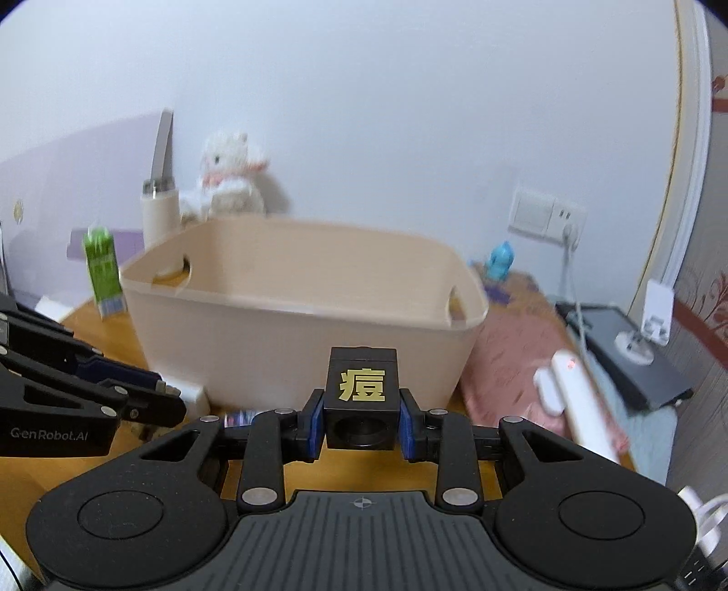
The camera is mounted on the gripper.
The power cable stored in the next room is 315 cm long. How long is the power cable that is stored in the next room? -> The power cable in the next room is 315 cm long.
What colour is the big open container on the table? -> The big open container is a pale beige or cream colour.
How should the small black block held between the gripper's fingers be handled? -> Grip it gently but firmly by its two opposite sides and keep it level until it is set down.
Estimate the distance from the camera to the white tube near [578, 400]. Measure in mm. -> 221
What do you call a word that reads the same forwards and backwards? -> A word that reads the same in both directions is called a palindrome.
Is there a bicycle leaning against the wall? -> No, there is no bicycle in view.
